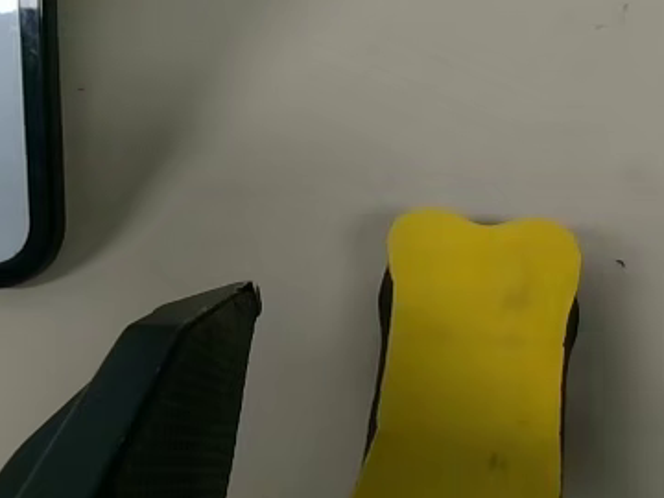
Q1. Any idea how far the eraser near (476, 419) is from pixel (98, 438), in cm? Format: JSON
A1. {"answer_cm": 6.6}

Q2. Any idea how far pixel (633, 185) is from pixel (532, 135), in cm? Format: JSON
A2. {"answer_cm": 2.4}

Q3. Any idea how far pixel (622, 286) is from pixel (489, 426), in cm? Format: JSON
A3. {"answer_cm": 4.5}

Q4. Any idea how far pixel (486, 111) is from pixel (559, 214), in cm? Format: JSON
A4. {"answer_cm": 2.8}

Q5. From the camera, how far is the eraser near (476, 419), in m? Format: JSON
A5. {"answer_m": 0.114}

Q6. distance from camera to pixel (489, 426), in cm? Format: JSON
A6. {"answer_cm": 11.3}

